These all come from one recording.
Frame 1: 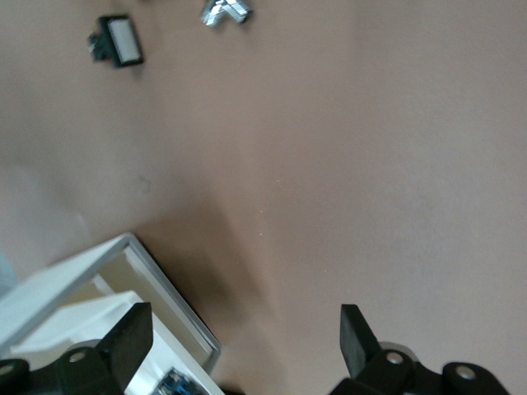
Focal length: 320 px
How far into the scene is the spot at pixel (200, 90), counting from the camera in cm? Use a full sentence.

From the viewpoint of this photo, the spot at pixel (200, 90) is 35.3 centimetres away.

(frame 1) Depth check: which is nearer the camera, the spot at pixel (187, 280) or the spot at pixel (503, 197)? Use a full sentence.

Weighing the spot at pixel (187, 280) against the spot at pixel (503, 197) for camera distance, the nearer is the spot at pixel (503, 197).

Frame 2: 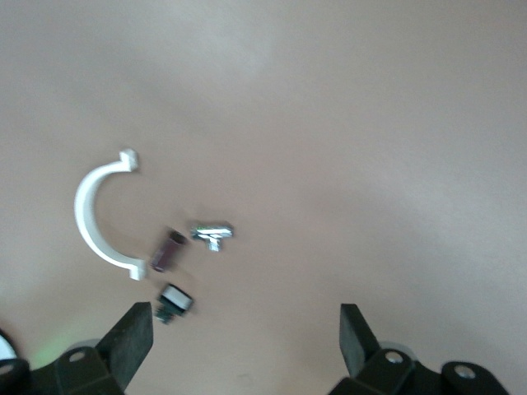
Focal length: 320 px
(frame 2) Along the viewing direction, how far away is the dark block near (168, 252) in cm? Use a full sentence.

The camera depth at the dark block near (168, 252) is 48.3 centimetres.

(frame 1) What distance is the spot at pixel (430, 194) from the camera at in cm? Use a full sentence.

Along the camera's viewing axis, the spot at pixel (430, 194) is 31.5 centimetres out.

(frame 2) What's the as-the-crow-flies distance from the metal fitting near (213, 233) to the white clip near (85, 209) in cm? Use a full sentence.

The 3D distance between the metal fitting near (213, 233) and the white clip near (85, 209) comes to 20.4 centimetres.

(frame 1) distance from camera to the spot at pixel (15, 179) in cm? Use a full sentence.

From where the picture was taken, the spot at pixel (15, 179) is about 57.3 centimetres away.

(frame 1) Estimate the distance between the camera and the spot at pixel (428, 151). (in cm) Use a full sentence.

From the lens, the spot at pixel (428, 151) is about 29.7 centimetres away.

